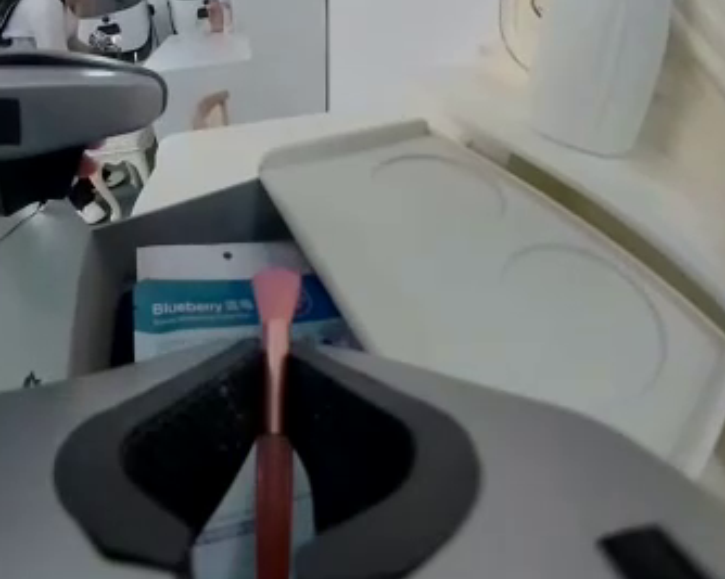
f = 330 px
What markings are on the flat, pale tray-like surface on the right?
Faint curved outlines
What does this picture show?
A gripper holds a pink-tipped makeup brush near an open grey box containing blue and white packets, with a pale tray-like lid beside it.
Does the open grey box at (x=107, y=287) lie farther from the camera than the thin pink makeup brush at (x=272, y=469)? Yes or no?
yes
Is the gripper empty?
No, the gripper is holding something between its jaws.
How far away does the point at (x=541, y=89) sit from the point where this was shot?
19.6 centimetres
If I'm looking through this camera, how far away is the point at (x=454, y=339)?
13.1 centimetres
